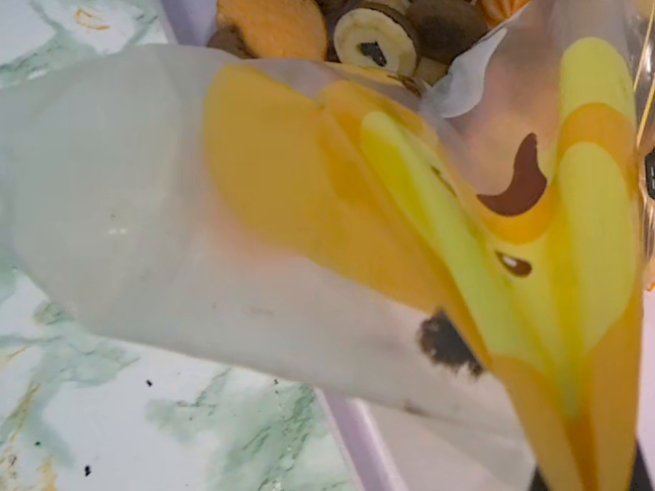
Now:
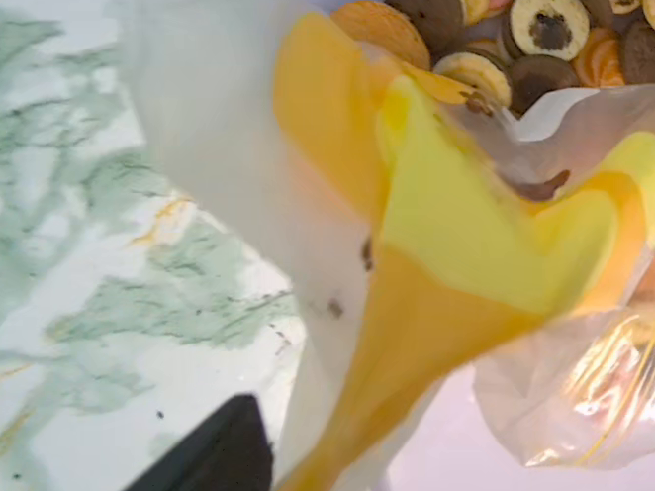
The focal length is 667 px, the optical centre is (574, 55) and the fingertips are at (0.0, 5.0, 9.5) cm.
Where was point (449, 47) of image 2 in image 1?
[344, 4]
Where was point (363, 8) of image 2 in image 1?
out of view
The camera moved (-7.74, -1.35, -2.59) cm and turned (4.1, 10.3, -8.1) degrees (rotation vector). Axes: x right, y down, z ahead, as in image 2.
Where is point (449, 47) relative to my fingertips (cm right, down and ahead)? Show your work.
In image 1: (344, 4)
Lens distortion: small
With the camera's turn undone = (344, 4) rotated by (-4.1, -10.3, 8.1) degrees = (208, 6)
Parallax in x = 208 - 449 = -241 px
Pixels from centre = 208 - 574 = -366 px
Depth = (focal length * move right - pixels from centre * move ahead) / parallax = (667 * (-7.74) - (-366) * (-2.59)) / (-241) = (-5162.58 - 947.94) / (-241) = -6110.52 / (-241) = 25.4 cm
Right of the camera = (x - centre x) * depth / focal length = (449 - 574) * 25.4 / 667 = -4.8 cm
Down from the camera = (y - centre y) * depth / focal length = (47 - 55) * 25.4 / 667 = -0.3 cm
Offset = (right, down, depth) - fingertips = (-4.8, -0.3, 25.4) - (0.0, 5.0, 9.5) = (-4.8, -5.3, 15.9) cm
Between the fingers? no
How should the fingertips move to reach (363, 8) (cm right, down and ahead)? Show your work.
In image 1: out of view, so can't triangulate
Depth: about 24.1 cm
Right of the camera = (x - centre x) * depth / focal length = (363 - 574) * 24.1 / 667 = -7.6 cm
Down from the camera = (y - centre y) * depth / focal length = (8 - 55) * 24.1 / 667 = -1.7 cm
Offset = (right, down, depth) - fingertips = (-7.6, -1.7, 24.1) - (0.0, 5.0, 9.5) = (-7.6, -6.7, 14.6) cm
Between the fingers? no
